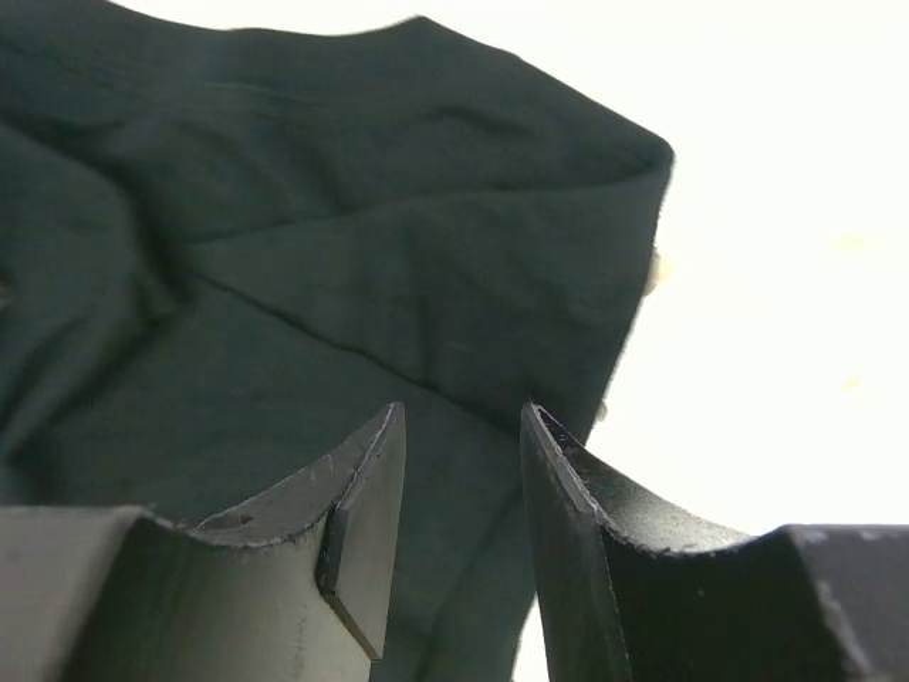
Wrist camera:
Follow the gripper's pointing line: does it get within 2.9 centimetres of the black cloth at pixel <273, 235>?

no

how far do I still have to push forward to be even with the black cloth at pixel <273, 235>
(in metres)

about 0.066 metres

